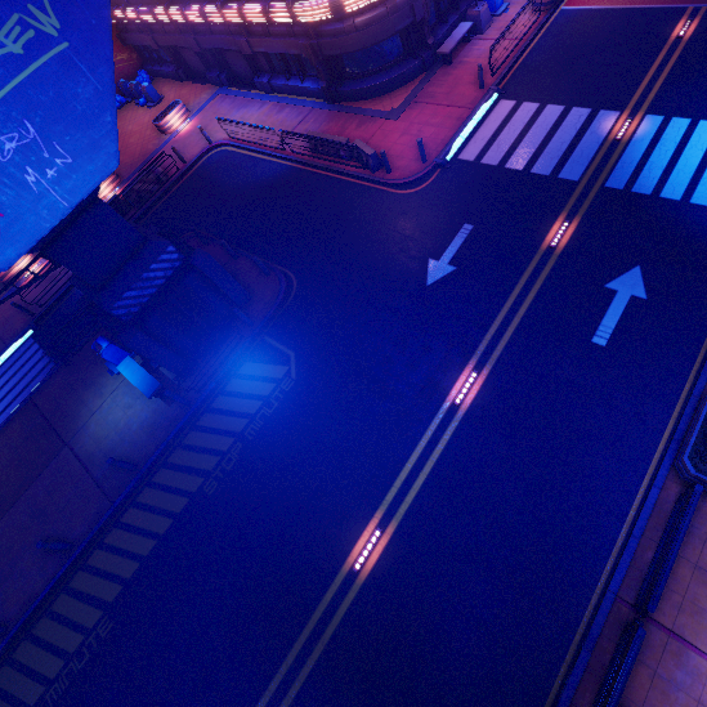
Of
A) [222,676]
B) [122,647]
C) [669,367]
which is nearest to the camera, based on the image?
[669,367]

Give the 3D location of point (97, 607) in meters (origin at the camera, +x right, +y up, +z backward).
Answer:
(-7.54, -7.47, -13.08)

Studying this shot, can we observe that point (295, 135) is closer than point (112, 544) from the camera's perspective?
No

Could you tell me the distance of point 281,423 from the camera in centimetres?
1369

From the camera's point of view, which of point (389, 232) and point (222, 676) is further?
point (389, 232)

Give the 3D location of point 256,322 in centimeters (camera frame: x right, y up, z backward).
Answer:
(-362, 121, -1583)

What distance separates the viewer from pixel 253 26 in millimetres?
20729

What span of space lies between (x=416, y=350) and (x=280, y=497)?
604 cm

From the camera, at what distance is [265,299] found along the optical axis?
16237 mm

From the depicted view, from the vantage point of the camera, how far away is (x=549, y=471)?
10.3 m

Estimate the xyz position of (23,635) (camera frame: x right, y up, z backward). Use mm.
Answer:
(-9912, -8475, -13534)

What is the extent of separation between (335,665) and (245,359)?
9548 millimetres

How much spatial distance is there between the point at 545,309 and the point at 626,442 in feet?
14.0

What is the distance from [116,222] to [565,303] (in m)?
13.7

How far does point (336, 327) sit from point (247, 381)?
3.69m

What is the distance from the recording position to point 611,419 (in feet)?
33.7

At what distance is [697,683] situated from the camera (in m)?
7.71

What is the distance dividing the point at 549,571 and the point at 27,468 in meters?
18.1

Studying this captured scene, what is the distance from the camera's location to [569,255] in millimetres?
12697

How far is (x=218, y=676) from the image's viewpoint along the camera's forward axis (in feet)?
36.1

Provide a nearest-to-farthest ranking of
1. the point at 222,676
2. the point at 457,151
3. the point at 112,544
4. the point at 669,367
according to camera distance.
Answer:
the point at 669,367 → the point at 222,676 → the point at 112,544 → the point at 457,151

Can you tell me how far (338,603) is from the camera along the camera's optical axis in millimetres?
10741

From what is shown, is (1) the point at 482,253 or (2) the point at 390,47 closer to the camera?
(1) the point at 482,253
